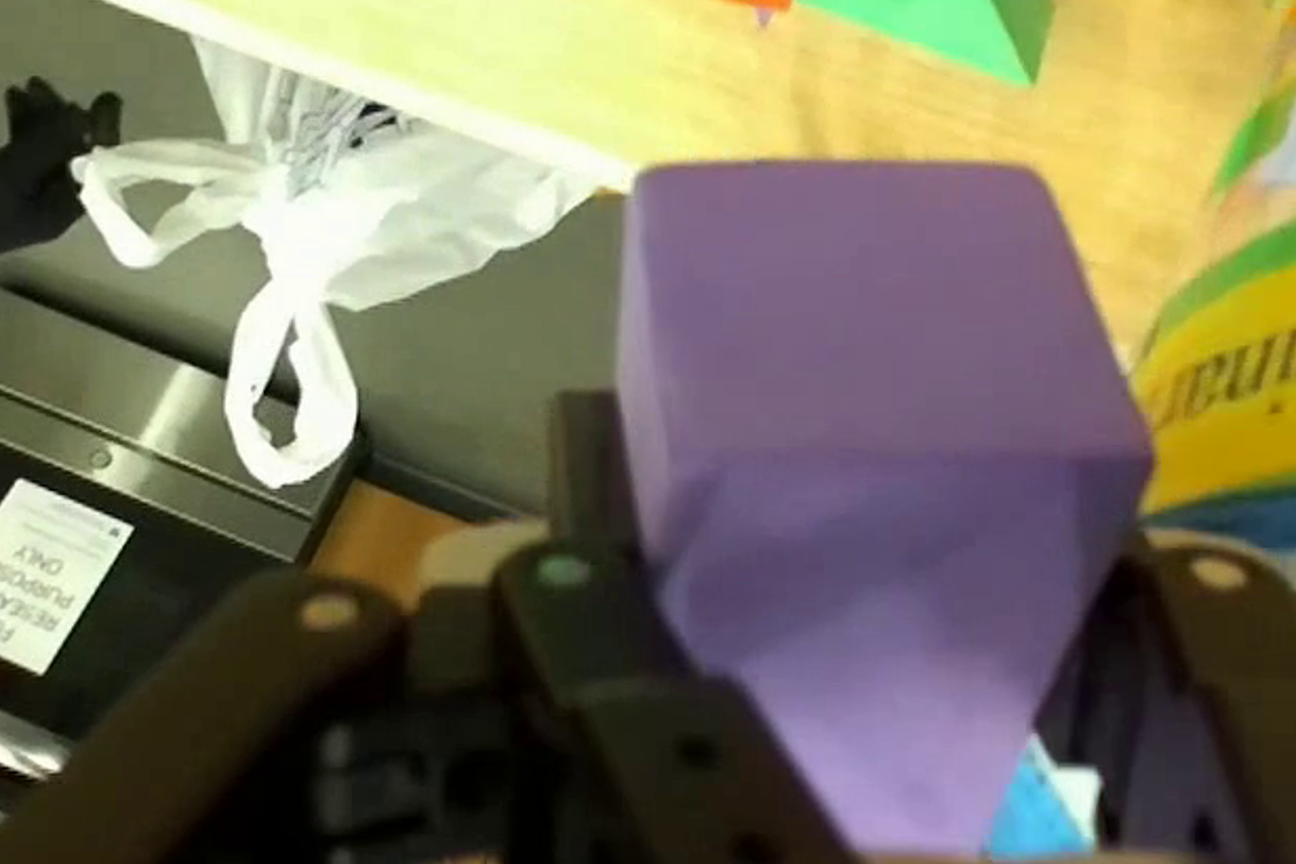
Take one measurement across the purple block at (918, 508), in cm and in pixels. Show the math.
Physical size: about 4.0 cm
Opposite edges: (639, 508), (1134, 508)
Size in pixels = 1134 - 639 = 495 px
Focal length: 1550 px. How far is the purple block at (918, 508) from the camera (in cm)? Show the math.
Distance = focal length * physical size / size in pixels = 1550 * 4.0 / 495 = 12.5 cm
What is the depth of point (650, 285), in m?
0.133
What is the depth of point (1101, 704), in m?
0.136
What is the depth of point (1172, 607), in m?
0.123
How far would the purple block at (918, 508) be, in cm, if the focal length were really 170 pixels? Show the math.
Distance = focal length * physical size / size in pixels = 170 * 4.0 / 495 = 1.4 cm
